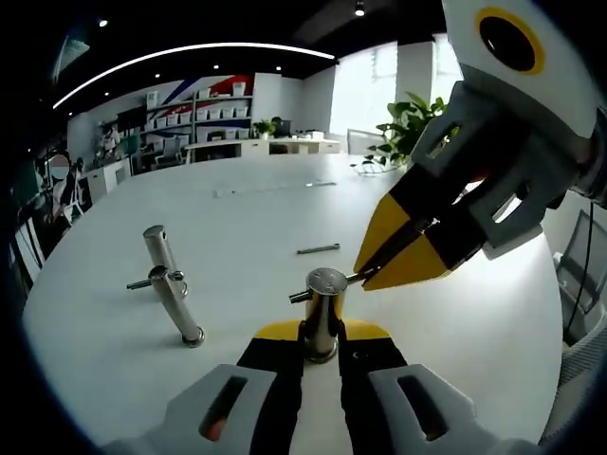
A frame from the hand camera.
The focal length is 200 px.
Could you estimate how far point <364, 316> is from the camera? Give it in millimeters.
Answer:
149 millimeters
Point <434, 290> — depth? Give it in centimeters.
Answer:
17.6 centimeters
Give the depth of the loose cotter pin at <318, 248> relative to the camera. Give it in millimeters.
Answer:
228 millimeters
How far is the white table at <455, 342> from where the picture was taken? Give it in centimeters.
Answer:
11.7 centimeters
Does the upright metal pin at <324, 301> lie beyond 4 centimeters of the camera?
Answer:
yes
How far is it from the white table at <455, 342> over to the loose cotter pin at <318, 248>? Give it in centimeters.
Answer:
17.3 centimeters
